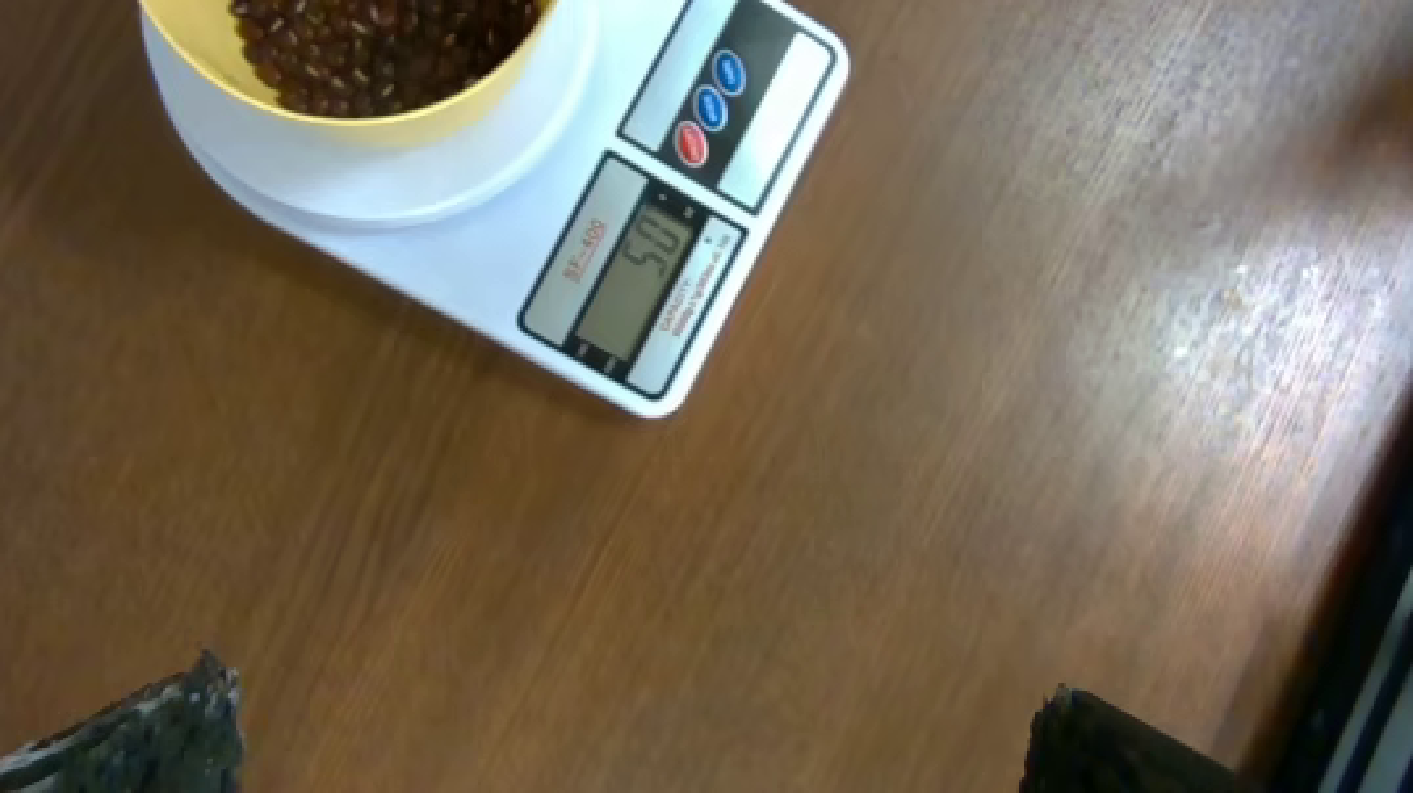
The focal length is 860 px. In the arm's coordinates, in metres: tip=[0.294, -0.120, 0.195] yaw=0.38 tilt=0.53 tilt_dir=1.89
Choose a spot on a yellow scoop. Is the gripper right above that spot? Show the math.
Yellow scoop: at (182, 14)
Going straight down, the gripper lands at: (624, 568)
Error right in the picture ~ -0.123 m
Error up in the picture ~ 0.156 m
Picture right, in the arm's axes = (cos(yaw), sin(yaw)) = (cos(0.38), sin(0.38)) = (0.929, 0.371)
Picture up, in the arm's axes = (-sin(yaw), cos(yaw)) = (-0.371, 0.929)
Move = error right * picture right + error up * picture up = -0.123 * (0.929, 0.371) + 0.156 * (-0.371, 0.929) = (-0.172, 0.099) m
Target = tip + move = (0.294, -0.120) + (-0.172, 0.099) = (0.122, -0.021) m
Length of the move = sqrt((-0.172)**2 + 0.099**2) = 0.198 m
Lined up (within 0.02 m)? 0.198 >= 0.02, so no
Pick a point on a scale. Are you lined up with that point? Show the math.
Scale: at (568, 227)
Going straight down, the gripper lands at: (624, 568)
Error right in the picture ~ -0.021 m
Error up in the picture ~ 0.115 m
Picture right, in the arm's axes = (cos(yaw), sin(yaw)) = (cos(0.38), sin(0.38)) = (0.929, 0.371)
Picture up, in the arm's axes = (-sin(yaw), cos(yaw)) = (-0.371, 0.929)
Move = error right * picture right + error up * picture up = -0.021 * (0.929, 0.371) + 0.115 * (-0.371, 0.929) = (-0.062, 0.099) m
Target = tip + move = (0.294, -0.120) + (-0.062, 0.099) = (0.232, -0.021) m
Length of the move = sqrt((-0.062)**2 + 0.099**2) = 0.117 m
Lined up (within 0.02 m)? 0.117 >= 0.02, so no
